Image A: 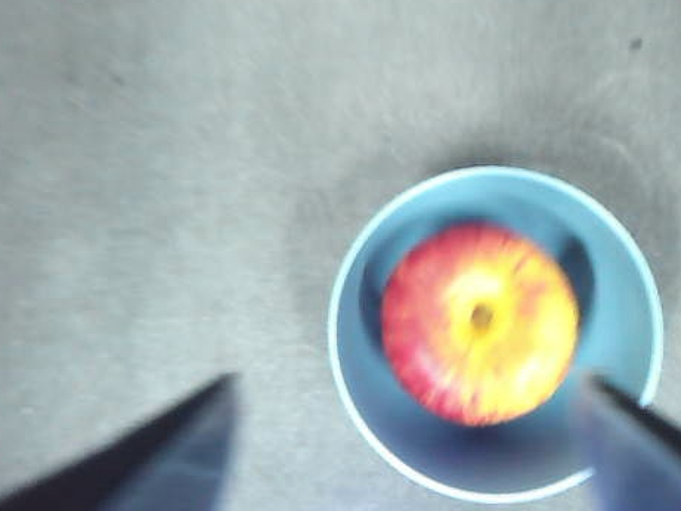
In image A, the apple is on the right.
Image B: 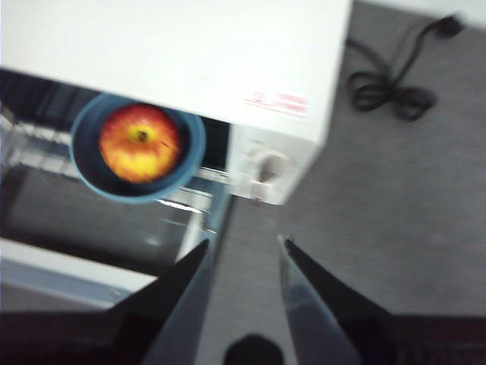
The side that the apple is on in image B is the left.
